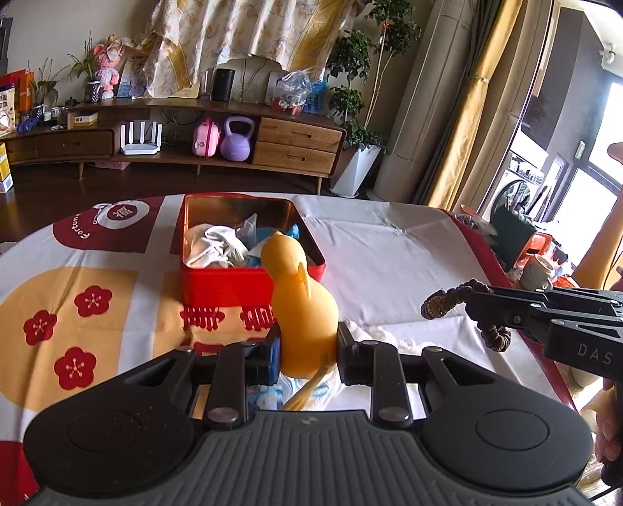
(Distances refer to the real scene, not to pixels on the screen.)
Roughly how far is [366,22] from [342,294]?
1.828m

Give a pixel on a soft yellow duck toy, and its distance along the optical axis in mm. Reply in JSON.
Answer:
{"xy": [300, 304], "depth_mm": 135}

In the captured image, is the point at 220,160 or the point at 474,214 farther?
the point at 220,160

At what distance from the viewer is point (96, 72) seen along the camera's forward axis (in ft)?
3.719

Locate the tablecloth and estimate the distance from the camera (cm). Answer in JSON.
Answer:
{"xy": [389, 249], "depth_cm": 57.2}

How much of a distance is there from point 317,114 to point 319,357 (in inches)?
77.34

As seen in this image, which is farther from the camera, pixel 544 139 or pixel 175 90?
pixel 544 139

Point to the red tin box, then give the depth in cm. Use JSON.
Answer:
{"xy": [230, 283], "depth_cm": 33.0}

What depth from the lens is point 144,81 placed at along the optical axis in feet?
4.321

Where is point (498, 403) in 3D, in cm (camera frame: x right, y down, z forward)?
(4.6, 3.5, 5.2)

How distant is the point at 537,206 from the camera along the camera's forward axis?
6.843ft

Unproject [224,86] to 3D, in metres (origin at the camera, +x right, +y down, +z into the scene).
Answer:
(-0.509, -1.047, 1.496)

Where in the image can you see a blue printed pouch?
(272, 396)

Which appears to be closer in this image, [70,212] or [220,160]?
[70,212]

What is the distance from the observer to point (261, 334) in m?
0.334

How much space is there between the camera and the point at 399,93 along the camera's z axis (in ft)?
5.498

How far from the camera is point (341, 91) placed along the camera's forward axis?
5.411ft

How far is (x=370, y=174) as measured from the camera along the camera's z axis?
81.55 inches

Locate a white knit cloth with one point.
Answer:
(387, 337)

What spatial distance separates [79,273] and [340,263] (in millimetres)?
414

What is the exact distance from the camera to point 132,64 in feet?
4.110

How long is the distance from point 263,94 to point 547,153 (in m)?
2.264
